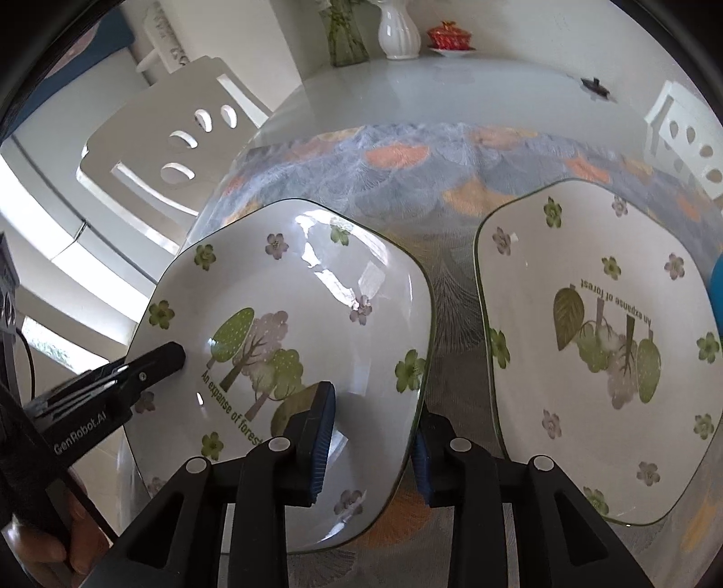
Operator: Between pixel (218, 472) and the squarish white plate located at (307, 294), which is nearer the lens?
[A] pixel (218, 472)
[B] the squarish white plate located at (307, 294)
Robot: A
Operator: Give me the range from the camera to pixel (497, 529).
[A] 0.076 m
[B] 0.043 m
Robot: B
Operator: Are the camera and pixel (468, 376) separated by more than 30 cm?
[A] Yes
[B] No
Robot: B
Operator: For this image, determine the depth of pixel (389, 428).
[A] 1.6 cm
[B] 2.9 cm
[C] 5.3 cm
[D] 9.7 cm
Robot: D
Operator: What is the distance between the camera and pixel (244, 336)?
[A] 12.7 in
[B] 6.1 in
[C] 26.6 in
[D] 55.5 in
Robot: B
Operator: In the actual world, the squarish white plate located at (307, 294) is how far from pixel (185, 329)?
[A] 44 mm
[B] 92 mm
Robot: B
